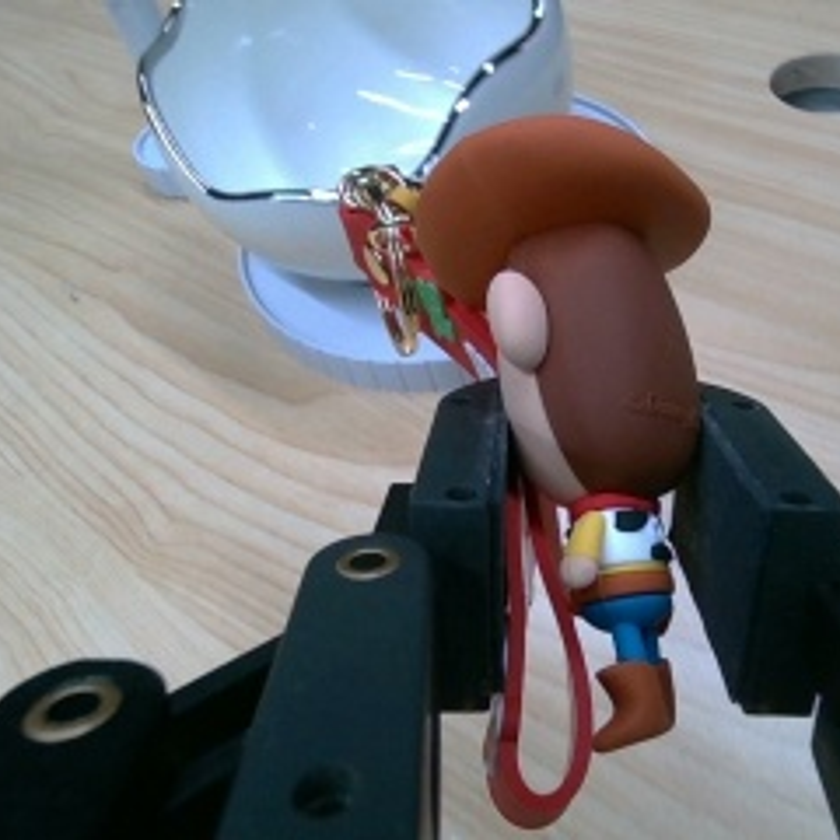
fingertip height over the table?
103 millimeters

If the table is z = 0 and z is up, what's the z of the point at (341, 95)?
48 millimeters

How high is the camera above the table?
197 millimeters

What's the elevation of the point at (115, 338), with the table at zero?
0 millimeters

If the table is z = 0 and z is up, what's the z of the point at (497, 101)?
83 millimeters

